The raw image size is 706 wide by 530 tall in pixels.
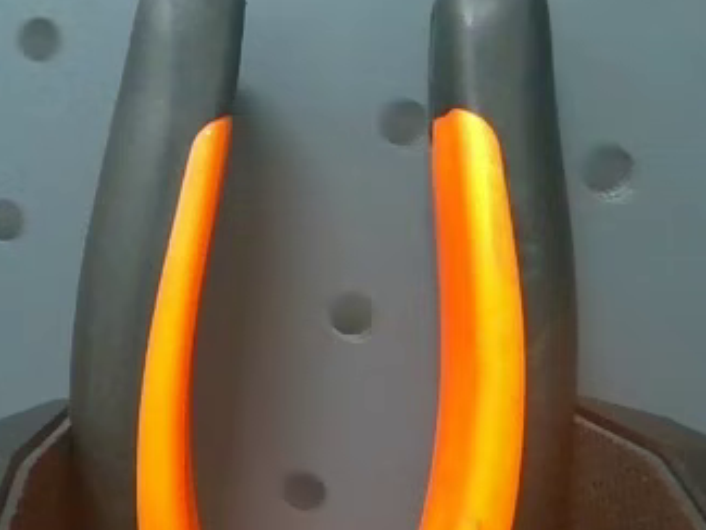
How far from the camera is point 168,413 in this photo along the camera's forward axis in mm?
81

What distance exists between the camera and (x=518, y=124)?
89 millimetres

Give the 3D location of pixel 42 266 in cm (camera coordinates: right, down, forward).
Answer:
(-3.9, 0.0, 10.5)

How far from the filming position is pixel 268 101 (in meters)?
0.10

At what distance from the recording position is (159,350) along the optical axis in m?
0.08

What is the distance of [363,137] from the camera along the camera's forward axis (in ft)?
0.34

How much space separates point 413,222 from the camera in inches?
4.03

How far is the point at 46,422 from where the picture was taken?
8.2cm

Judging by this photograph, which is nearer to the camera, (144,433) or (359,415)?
(144,433)

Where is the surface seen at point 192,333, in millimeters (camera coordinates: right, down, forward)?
(-16, 7, 83)

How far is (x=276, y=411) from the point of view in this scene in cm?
10.4

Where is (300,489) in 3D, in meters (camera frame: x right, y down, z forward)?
(-0.006, 0.028, 0.105)

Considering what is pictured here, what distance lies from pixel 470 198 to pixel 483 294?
10 mm

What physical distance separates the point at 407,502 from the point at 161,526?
0.114 ft

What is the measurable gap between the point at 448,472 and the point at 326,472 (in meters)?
0.02

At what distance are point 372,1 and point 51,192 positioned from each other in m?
0.04

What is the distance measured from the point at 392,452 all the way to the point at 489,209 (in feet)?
0.11

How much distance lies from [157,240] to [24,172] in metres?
0.03

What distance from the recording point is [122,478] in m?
0.08
